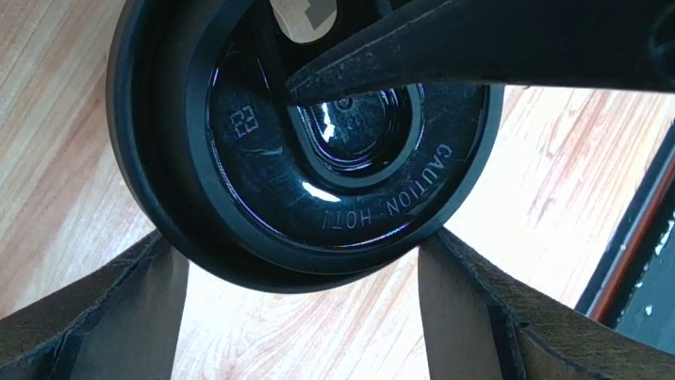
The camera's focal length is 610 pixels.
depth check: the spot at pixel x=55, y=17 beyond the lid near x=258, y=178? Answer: Yes.
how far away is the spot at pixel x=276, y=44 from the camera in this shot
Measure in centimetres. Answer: Roughly 11.0cm.
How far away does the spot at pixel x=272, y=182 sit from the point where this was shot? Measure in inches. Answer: 4.5in or so.
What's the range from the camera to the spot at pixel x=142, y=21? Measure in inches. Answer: The camera is 4.3in from the spot at pixel x=142, y=21.
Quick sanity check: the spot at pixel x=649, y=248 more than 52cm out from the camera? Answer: No.
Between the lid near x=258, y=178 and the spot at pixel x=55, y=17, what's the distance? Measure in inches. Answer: I'd say 4.5in.
